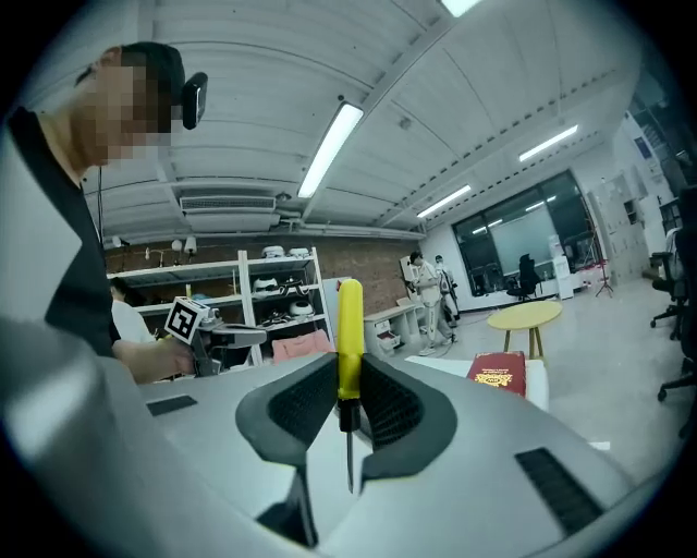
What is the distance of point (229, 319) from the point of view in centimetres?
215.5

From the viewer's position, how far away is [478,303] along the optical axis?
3.852m

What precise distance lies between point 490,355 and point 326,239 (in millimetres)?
3339

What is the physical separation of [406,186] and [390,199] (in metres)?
0.481

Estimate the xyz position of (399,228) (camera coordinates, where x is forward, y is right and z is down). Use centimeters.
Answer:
(496.7, 155.6, -144.3)

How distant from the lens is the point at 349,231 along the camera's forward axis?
3369 mm

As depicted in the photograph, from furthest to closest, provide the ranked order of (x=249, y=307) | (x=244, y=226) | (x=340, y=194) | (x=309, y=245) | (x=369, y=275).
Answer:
(x=369, y=275), (x=309, y=245), (x=340, y=194), (x=244, y=226), (x=249, y=307)

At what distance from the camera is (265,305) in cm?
247.4

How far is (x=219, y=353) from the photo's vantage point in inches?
10.05

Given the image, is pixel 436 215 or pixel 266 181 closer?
pixel 266 181

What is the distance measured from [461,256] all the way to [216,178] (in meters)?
5.661

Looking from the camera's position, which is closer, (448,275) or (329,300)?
(329,300)

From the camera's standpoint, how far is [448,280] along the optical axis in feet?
11.191

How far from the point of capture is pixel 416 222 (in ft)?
15.728

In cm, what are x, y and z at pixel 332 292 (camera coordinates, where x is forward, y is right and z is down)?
(246.8, -25.5, 27.8)

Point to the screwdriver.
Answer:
[349,328]

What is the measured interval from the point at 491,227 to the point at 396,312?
352.8cm

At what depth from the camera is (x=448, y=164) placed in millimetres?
2274
